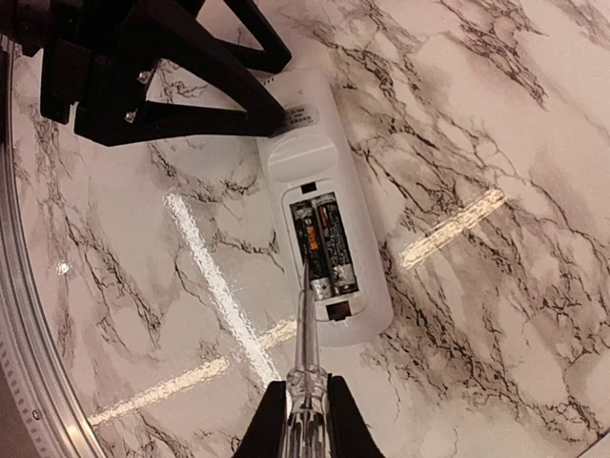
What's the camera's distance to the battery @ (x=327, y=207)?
About 14.5 cm from the camera.
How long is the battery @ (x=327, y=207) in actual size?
It measures roughly 4.4 cm.
